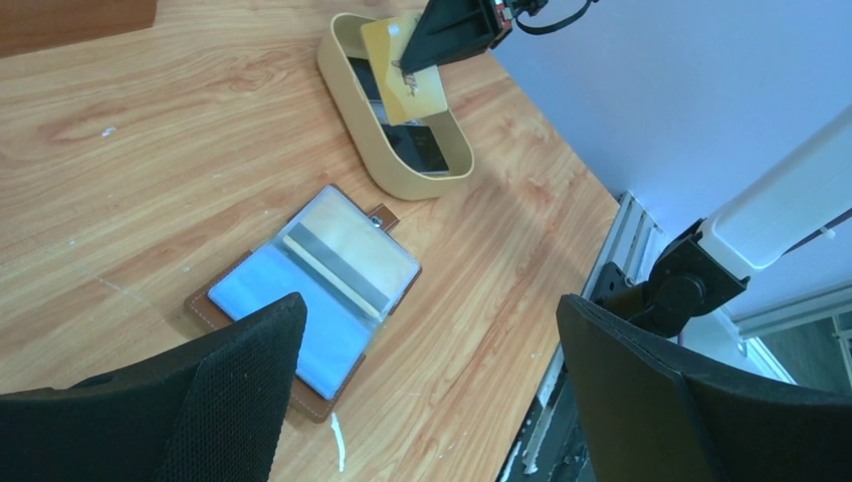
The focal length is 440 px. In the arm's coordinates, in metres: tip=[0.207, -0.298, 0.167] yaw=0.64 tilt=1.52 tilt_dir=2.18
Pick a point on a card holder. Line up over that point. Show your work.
Card holder: at (308, 402)
Spot straight below the gripper: (286, 407)
Offset right in the image ≈ 0.007 m
Offset up in the image ≈ 0.000 m
Image right, in the arm's axes = (cos(yaw), sin(yaw)) = (cos(0.64), sin(0.64)) = (0.802, 0.597)
Image up, in the arm's axes = (-sin(yaw), cos(yaw)) = (-0.597, 0.802)
Move = offset right × image right + offset up × image up = 0.007 × (0.802, 0.597) + 0.000 × (-0.597, 0.802) = (0.006, 0.004) m
New position = tip + move = (0.207, -0.298) + (0.006, 0.004) = (0.213, -0.294) m
Length of the move = √(0.006² + 0.004²) = 0.007 m
Lined up before moving (within 0.02 m)? 0.007 < 0.02, so yes
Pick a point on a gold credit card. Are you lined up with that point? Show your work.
Gold credit card: at (412, 92)
Spot straight below the gripper: (286, 407)
Offset right in the image ≈ 0.031 m
Offset up in the image ≈ 0.254 m
Image right, in the arm's axes = (cos(yaw), sin(yaw)) = (cos(0.64), sin(0.64)) = (0.802, 0.597)
Image up, in the arm's axes = (-sin(yaw), cos(yaw)) = (-0.597, 0.802)
Move = offset right × image right + offset up × image up = 0.031 × (0.802, 0.597) + 0.254 × (-0.597, 0.802) = (-0.127, 0.222) m
New position = tip + move = (0.207, -0.298) + (-0.127, 0.222) = (0.080, -0.076) m
Length of the move = √((-0.127)² + 0.222²) = 0.256 m
Lined up (within 0.02 m)? 0.256 ≥ 0.02, so no
